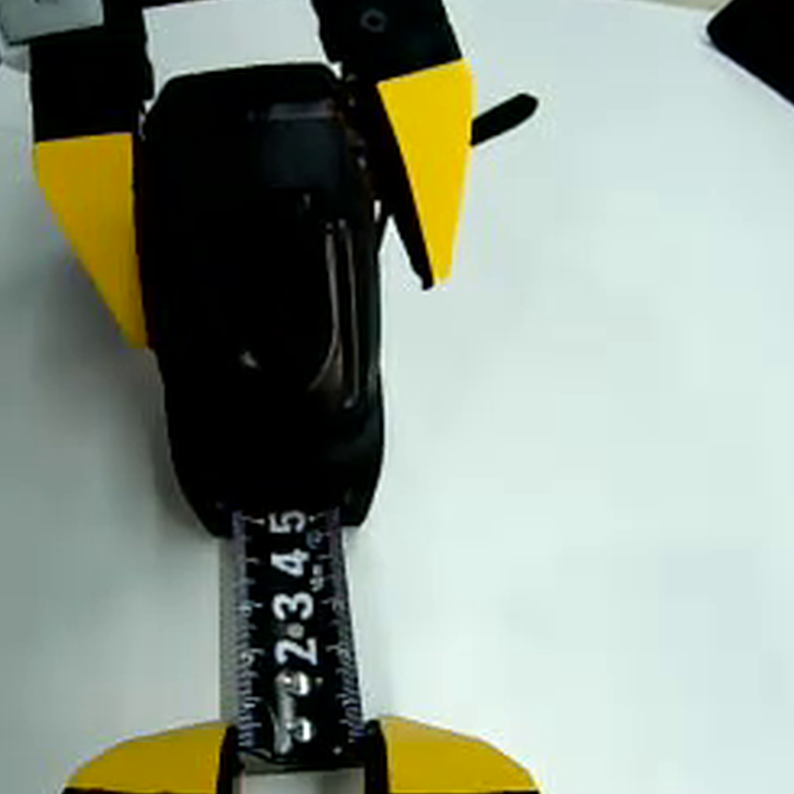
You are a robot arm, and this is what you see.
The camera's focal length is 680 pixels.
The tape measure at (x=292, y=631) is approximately 2.3 centimeters in width.
